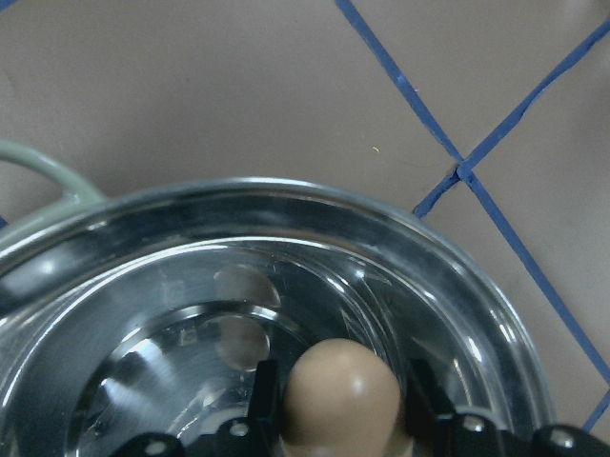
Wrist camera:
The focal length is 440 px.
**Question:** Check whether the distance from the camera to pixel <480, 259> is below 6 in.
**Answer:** No

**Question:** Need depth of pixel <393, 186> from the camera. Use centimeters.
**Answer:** Close to 29.4 cm.

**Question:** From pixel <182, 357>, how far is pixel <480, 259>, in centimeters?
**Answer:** They're about 21.8 cm apart.

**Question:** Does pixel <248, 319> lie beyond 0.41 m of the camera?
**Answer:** No

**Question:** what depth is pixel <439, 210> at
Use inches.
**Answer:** Pixel <439, 210> sits about 12.1 in away.

